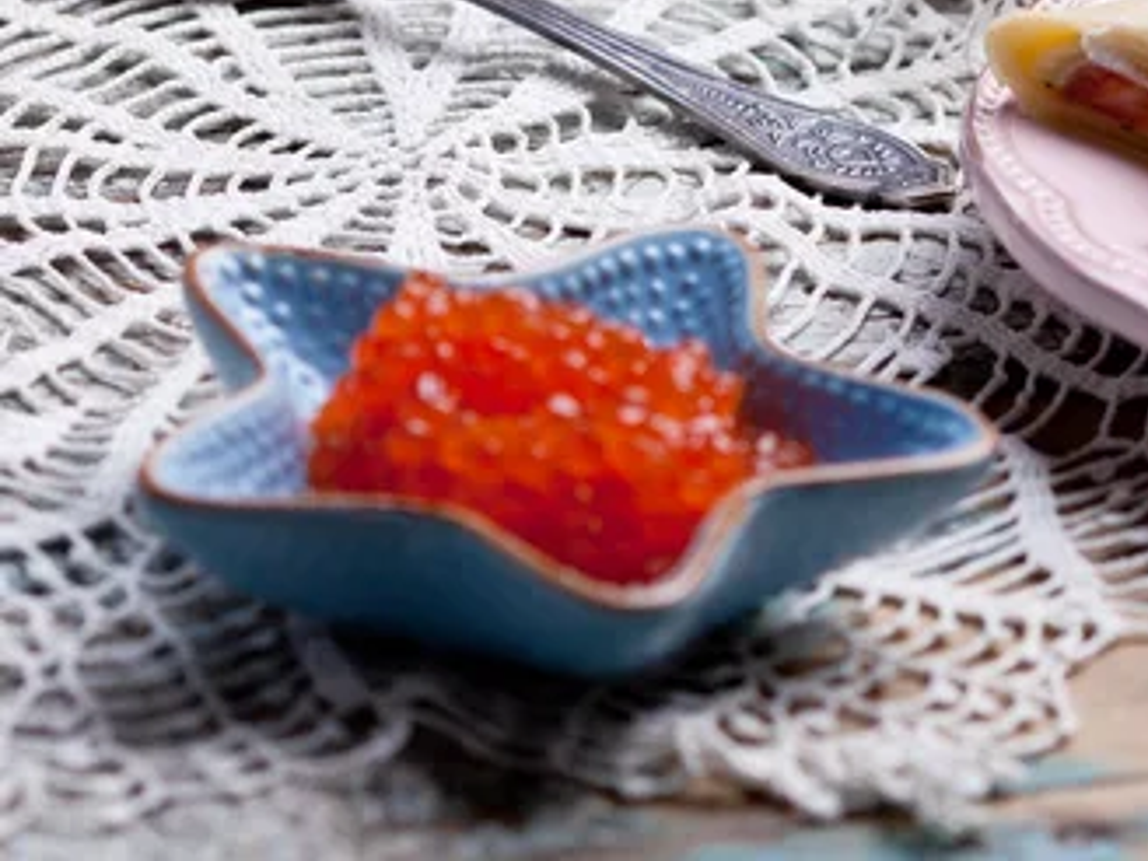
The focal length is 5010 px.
max dimension of the blue star-shaped bowl at pixel (477, 561):
3.2 inches.
the blue star-shaped bowl at pixel (477, 561) depth from viewpoint:
19.1 inches.
